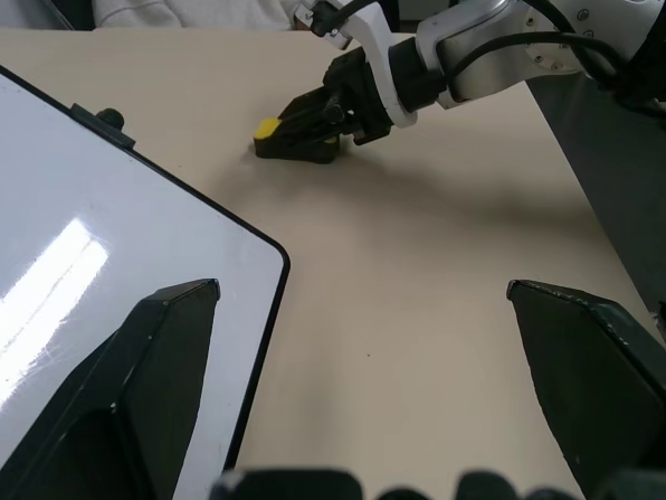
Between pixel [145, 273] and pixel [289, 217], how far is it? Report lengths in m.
0.13 m
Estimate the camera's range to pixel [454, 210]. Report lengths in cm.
32 cm
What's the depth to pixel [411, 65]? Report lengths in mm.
296 mm
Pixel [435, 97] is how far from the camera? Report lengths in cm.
31 cm
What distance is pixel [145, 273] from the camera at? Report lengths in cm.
20 cm
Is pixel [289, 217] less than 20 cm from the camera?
no
